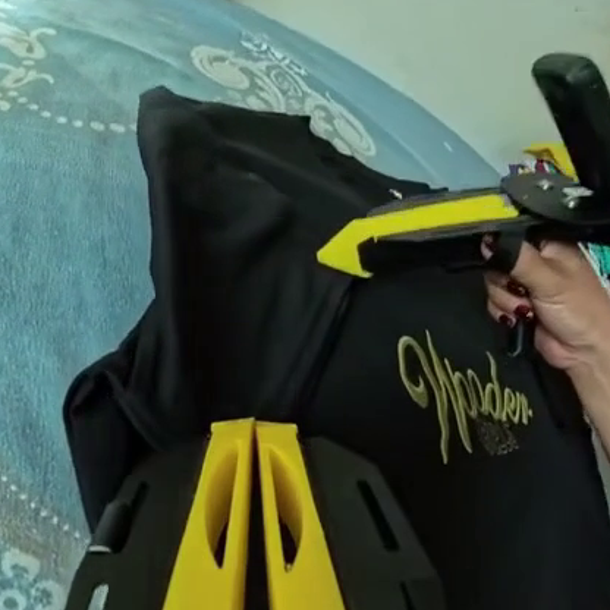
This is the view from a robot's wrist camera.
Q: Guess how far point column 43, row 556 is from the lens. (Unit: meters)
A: about 0.13 m
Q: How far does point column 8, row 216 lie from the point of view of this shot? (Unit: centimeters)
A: about 23 cm
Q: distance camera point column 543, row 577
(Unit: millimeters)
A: about 348 mm
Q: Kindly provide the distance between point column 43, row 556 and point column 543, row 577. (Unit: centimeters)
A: about 48 cm
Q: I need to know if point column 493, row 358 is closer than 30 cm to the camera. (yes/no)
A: no
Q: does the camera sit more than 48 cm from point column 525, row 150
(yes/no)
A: yes
